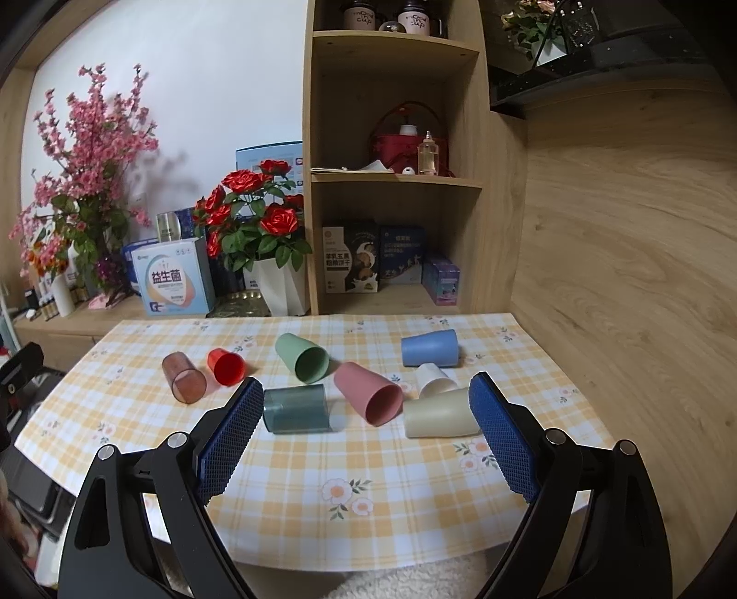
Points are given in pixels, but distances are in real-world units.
Q1. how far apart pixel x=332, y=156 and pixel x=167, y=433
A1. Approximately 0.898 metres

Q2. Out of pixel x=592, y=279 and pixel x=271, y=175, which one is the farther away?
A2. Pixel x=271, y=175

Q3. please estimate depth for pixel x=351, y=341
A3. Approximately 0.630 metres

Q4. Please report the distance between the lens and pixel x=332, y=156.
A4. Approximately 0.858 metres

